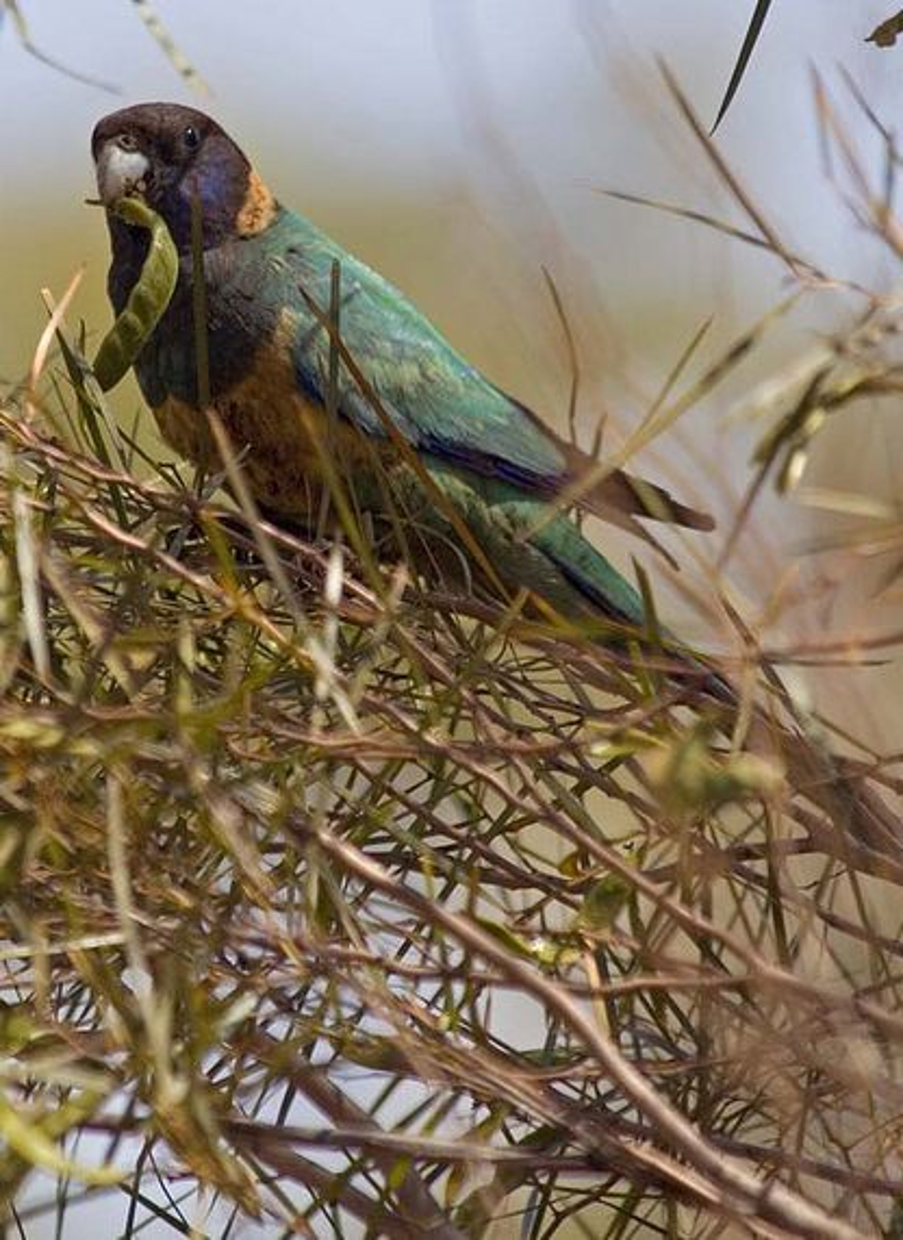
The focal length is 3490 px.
Let me know the depth of the green parrot at x=352, y=387.
=> around 4.1 ft
check: width of the green parrot at x=352, y=387 < 0.2 ft? (yes/no)
=> no
